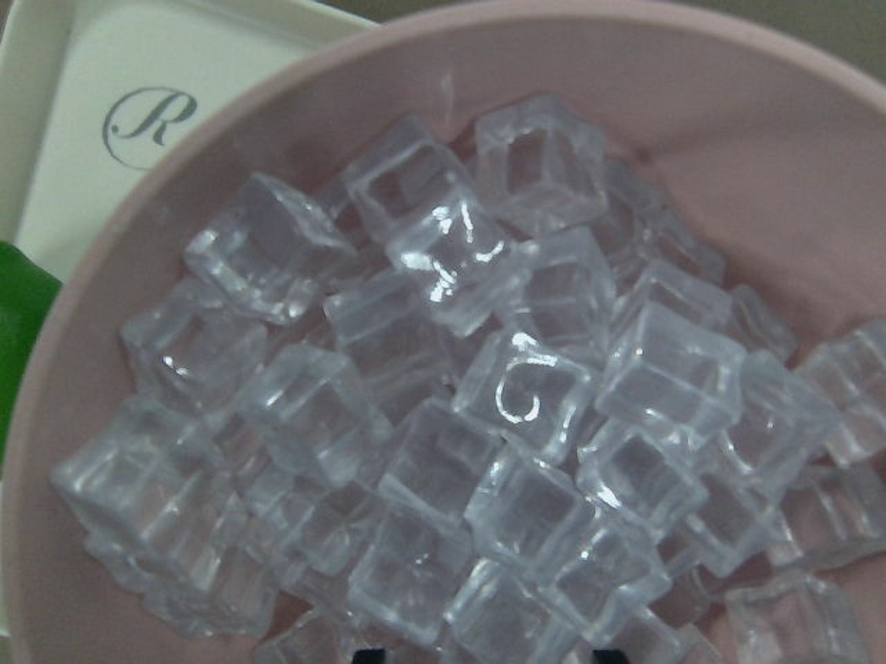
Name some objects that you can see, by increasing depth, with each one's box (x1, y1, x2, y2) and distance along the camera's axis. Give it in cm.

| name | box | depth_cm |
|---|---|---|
| pink bowl | [3, 0, 886, 664] | 12.5 |
| clear plastic ice cube | [184, 174, 356, 325] | 13.2 |
| clear plastic ice cube | [120, 279, 267, 414] | 13.3 |
| clear plastic ice cube | [595, 303, 745, 439] | 13.8 |
| clear plastic ice cube | [475, 94, 606, 237] | 13.8 |
| clear plastic ice cube | [453, 331, 599, 463] | 14.0 |
| clear plastic ice cube | [576, 421, 707, 541] | 14.1 |
| clear plastic ice cube | [465, 445, 595, 584] | 14.1 |
| clear plastic ice cube | [496, 227, 615, 368] | 14.1 |
| clear plastic ice cube | [714, 350, 839, 502] | 14.2 |
| clear plastic ice cube | [378, 398, 501, 528] | 14.3 |
| clear plastic ice cube | [797, 318, 886, 466] | 14.3 |
| clear plastic ice cube | [237, 344, 390, 487] | 14.4 |
| clear plastic ice cube | [446, 559, 576, 664] | 14.5 |
| clear plastic ice cube | [347, 509, 473, 646] | 14.6 |
| clear plastic ice cube | [767, 465, 886, 570] | 15.0 |
| clear plastic ice cube | [727, 571, 871, 664] | 15.6 |
| clear plastic ice cube | [727, 284, 797, 362] | 16.1 |
| green object | [0, 241, 61, 461] | 17.5 |
| white tray | [0, 0, 374, 279] | 19.9 |

